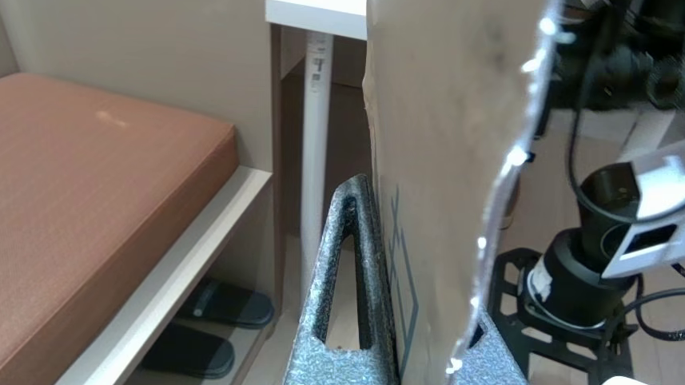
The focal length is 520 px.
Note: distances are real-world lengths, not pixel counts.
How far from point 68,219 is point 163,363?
419 millimetres

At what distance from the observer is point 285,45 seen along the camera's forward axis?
30.74 inches

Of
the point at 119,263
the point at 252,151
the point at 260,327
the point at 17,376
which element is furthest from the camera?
the point at 260,327

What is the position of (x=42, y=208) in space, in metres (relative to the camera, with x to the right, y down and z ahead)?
(-0.361, 0.019, 0.613)

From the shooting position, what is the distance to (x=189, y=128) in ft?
2.599

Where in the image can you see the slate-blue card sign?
(506, 160)

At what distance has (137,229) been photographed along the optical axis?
61.4cm

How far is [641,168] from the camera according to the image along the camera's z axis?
0.408m

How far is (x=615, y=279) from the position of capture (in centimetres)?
46.2

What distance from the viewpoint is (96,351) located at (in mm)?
565

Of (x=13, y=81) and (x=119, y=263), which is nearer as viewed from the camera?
(x=119, y=263)

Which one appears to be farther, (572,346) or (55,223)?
(55,223)

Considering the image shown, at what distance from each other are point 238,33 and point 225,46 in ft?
0.100

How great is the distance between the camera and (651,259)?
431mm

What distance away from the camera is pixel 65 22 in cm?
82.9

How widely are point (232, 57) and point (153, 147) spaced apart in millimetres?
175

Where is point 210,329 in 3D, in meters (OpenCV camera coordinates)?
(-0.258, 0.268, 0.995)

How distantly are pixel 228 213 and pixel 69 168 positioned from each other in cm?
22.7
